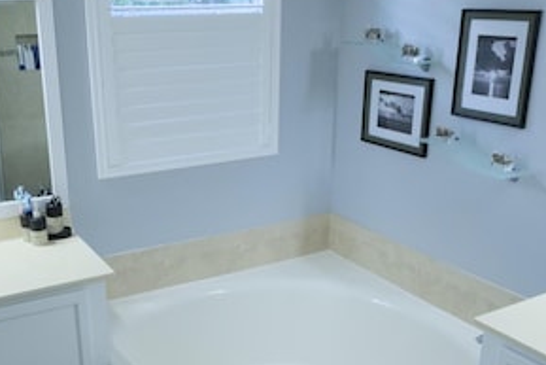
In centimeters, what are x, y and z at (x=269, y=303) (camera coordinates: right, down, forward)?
(-2, 55, 308)

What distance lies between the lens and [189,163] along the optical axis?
115 inches

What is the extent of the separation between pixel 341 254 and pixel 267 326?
0.55 m

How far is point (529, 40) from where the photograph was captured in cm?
238

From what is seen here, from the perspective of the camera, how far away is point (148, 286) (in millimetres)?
2962

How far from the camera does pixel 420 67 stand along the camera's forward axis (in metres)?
2.77

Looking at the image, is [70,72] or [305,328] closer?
[70,72]

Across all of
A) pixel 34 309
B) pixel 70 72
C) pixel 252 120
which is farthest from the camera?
pixel 252 120

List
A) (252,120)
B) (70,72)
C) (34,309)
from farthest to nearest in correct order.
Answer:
(252,120), (70,72), (34,309)

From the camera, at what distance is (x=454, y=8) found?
263cm

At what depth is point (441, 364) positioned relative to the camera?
268 centimetres

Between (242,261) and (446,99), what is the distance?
1.17m

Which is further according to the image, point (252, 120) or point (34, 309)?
point (252, 120)

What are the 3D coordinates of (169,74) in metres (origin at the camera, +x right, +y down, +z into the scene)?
(-0.43, -0.44, 2.79)

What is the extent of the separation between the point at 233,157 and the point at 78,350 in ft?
3.73

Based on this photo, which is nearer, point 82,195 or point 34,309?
point 34,309

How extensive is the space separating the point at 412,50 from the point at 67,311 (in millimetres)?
1647

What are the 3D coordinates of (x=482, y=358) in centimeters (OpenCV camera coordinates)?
(62, 52, 205)

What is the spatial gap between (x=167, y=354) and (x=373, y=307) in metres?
0.90

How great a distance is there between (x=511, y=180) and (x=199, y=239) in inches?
51.9

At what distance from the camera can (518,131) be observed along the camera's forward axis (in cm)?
248

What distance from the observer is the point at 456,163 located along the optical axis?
2.74 meters

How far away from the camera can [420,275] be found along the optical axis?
9.69ft
